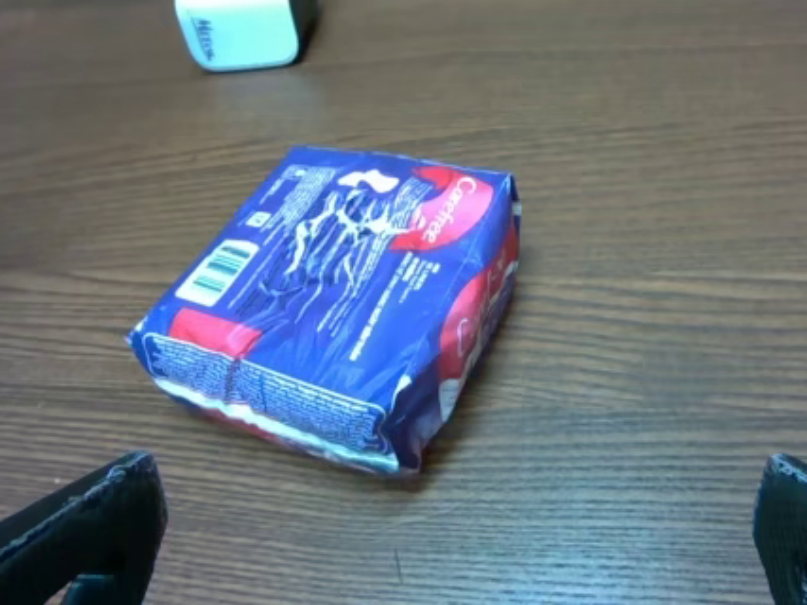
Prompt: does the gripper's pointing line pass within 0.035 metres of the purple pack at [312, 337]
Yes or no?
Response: no

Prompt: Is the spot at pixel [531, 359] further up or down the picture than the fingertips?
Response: up

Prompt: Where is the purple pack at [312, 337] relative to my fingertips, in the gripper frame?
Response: left 0.051 metres, down 0.042 metres, forward 0.112 metres

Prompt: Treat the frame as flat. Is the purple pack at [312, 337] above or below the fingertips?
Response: above

